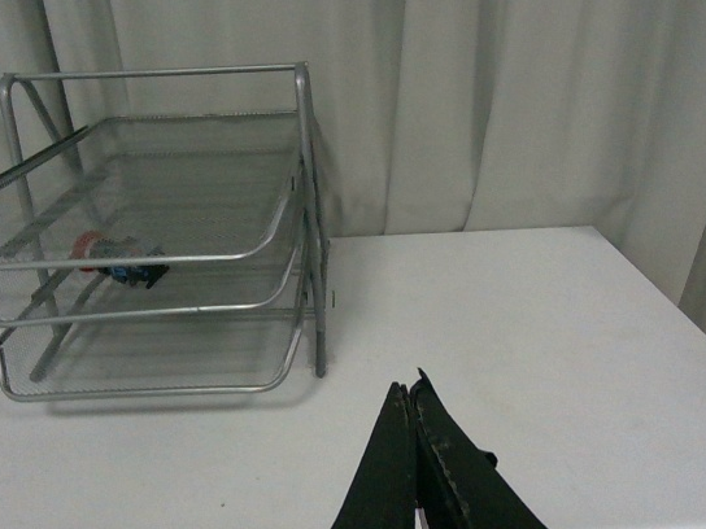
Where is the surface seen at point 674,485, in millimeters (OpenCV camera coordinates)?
(248, 171, 395)

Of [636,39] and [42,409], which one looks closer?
[42,409]

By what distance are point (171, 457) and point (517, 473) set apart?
0.28 meters

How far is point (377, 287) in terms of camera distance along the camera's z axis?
65.4 cm

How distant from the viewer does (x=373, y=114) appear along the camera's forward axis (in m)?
0.66

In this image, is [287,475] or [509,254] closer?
[287,475]

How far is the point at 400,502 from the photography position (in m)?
0.07

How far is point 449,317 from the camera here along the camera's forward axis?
1.955ft

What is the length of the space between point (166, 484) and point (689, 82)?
0.71m

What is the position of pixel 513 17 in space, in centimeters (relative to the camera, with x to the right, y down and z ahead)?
(18.3, -28.3, 59.7)

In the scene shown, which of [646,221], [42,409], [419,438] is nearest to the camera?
[419,438]

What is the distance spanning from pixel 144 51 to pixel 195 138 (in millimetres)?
114

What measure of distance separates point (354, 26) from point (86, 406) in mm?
503

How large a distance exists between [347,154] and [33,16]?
1.296 ft

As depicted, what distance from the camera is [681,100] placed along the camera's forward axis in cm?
63.7

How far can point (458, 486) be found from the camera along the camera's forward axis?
0.230 feet

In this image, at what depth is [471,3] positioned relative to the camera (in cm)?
59.6

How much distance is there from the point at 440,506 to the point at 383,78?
2.067ft

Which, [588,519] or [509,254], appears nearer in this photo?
[588,519]

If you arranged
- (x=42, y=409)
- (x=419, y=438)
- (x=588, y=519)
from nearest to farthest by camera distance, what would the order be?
(x=419, y=438), (x=588, y=519), (x=42, y=409)

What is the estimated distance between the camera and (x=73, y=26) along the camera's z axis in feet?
1.91

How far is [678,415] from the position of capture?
1.500 feet

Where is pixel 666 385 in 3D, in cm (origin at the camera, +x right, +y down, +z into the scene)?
(29.9, 11.6, 49.2)
